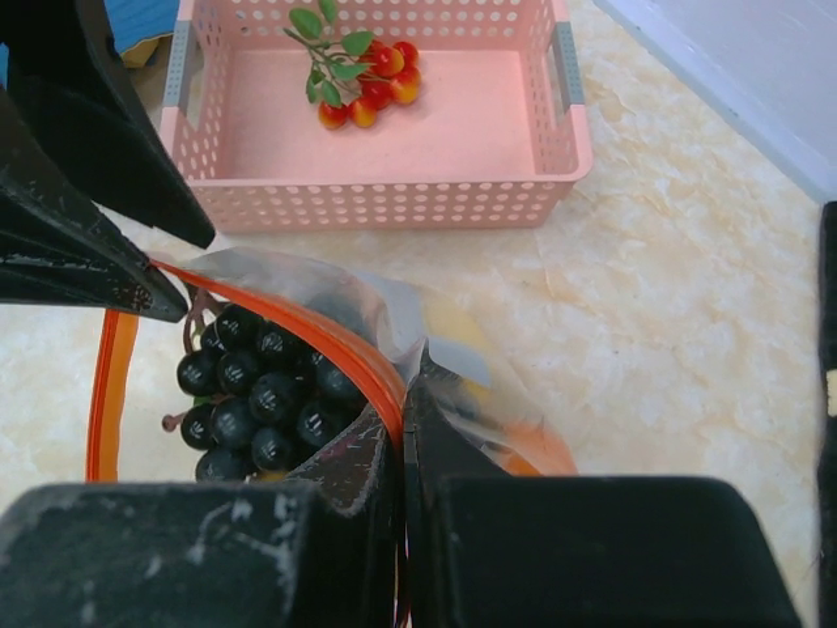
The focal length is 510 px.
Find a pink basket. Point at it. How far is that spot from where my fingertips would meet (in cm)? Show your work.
Where the fingertips would meet: pixel (405, 388), depth ≈ 14.9 cm
Pink basket: pixel (489, 149), depth ≈ 44.7 cm
Forward = object depth − fingertip depth = 44.7 − 14.9 = 29.8 cm
Right of the fingertips ≈ 6.6 cm
Down from the fingertips ≈ -16.7 cm
Straight-line distance = √(forward² + right² + down²) = √(29.8² + 6.6² + (-16.7)²) = 34.8 cm
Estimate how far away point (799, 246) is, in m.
0.43
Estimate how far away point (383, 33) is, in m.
0.46
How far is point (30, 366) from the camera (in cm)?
37.2
